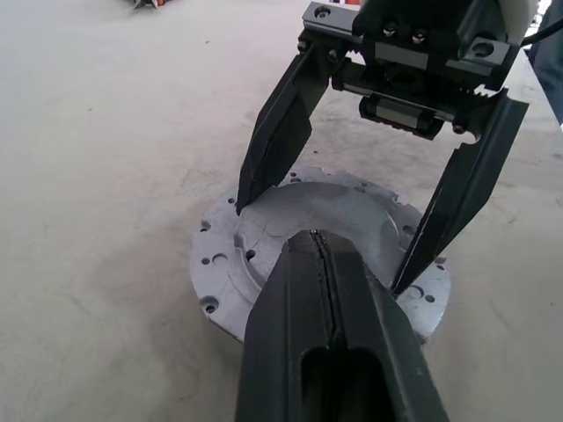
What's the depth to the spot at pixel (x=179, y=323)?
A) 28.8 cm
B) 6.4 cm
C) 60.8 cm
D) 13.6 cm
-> D
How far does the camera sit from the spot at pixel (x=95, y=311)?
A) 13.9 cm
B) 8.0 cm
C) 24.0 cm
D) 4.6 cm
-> A
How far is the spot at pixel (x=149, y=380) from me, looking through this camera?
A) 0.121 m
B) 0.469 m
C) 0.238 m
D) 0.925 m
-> A
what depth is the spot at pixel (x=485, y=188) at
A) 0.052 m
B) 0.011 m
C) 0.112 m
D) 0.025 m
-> C
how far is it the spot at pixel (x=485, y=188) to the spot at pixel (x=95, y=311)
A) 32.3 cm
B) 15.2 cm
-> B
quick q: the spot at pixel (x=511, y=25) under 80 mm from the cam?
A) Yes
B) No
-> B
